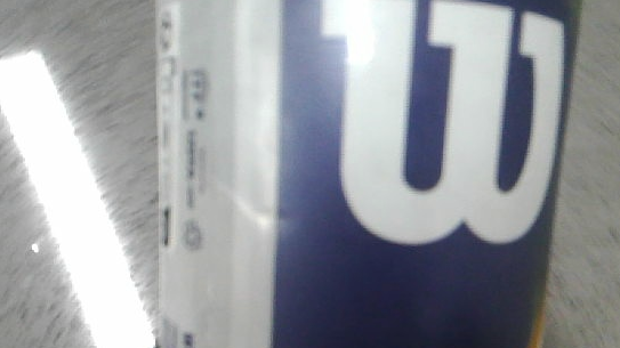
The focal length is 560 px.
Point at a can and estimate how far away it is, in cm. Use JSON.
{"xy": [368, 249], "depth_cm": 6.6}
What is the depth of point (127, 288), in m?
0.227
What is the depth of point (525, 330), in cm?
7.9
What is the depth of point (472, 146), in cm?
6.9
